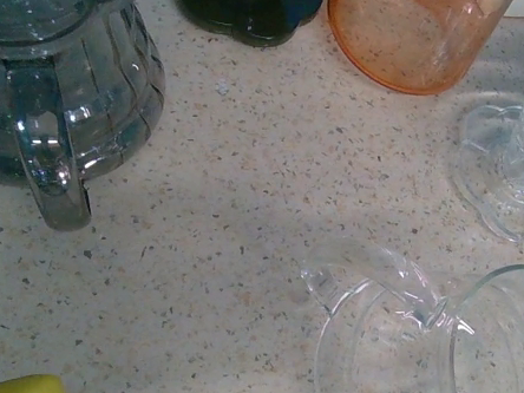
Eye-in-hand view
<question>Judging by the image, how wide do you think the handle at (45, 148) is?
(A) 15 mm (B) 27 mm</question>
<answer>(A) 15 mm</answer>
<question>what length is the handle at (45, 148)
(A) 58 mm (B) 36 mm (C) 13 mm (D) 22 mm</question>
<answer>(A) 58 mm</answer>
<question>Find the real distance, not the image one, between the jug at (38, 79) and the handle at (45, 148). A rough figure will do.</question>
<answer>22 mm.</answer>
